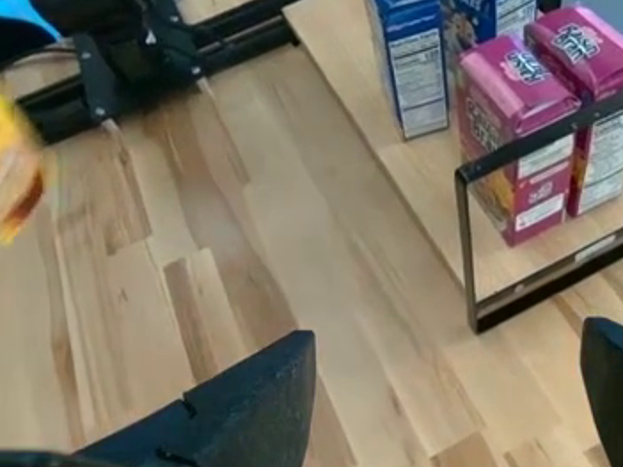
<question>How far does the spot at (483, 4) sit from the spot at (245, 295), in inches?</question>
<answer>11.4 inches</answer>
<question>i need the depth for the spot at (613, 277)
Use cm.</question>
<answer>40.4 centimetres</answer>
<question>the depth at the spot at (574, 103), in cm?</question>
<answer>29.5 centimetres</answer>
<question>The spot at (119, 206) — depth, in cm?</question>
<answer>58.0 centimetres</answer>
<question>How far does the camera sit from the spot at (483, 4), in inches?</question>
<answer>15.9 inches</answer>
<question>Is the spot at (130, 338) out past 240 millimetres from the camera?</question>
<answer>Yes</answer>
